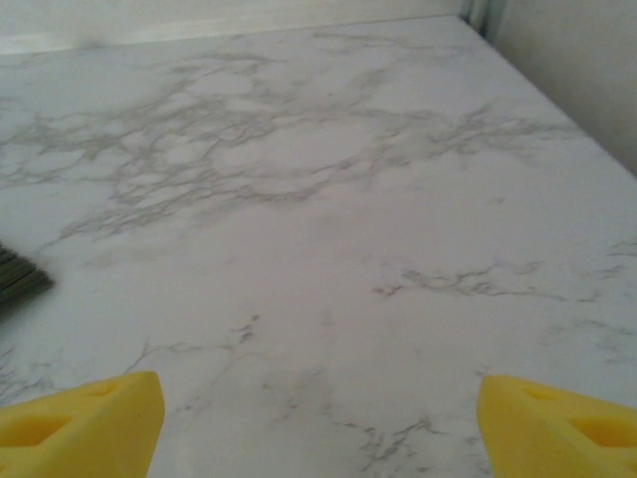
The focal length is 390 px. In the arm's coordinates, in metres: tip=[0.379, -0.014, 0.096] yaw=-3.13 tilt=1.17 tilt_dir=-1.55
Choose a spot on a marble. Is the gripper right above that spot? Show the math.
Marble: pixel (325, 226)
Where the gripper would land: (323, 474)
Offset right in the picture: about 0.002 m
Offset up in the picture: about 0.132 m
Picture right, in the arm's axes = (cos(yaw), sin(yaw)) = (cos(-3.13), sin(-3.13)) = (-1.000, -0.012)
Picture up, in the arm's axes = (-sin(yaw), cos(yaw)) = (0.012, -1.000)
Move = offset right * picture right + offset up * picture up = 0.002 * (-1.000, -0.012) + 0.132 * (0.012, -1.000) = (0.000, -0.132) m
Goal = tip + move = (0.379, -0.014) + (0.000, -0.132) = (0.379, -0.146) m
Distance to move = sqrt(0.000^2 + (-0.132)^2) = 0.132 m
Lined up (within 0.02 m)? 0.132 >= 0.02, so no
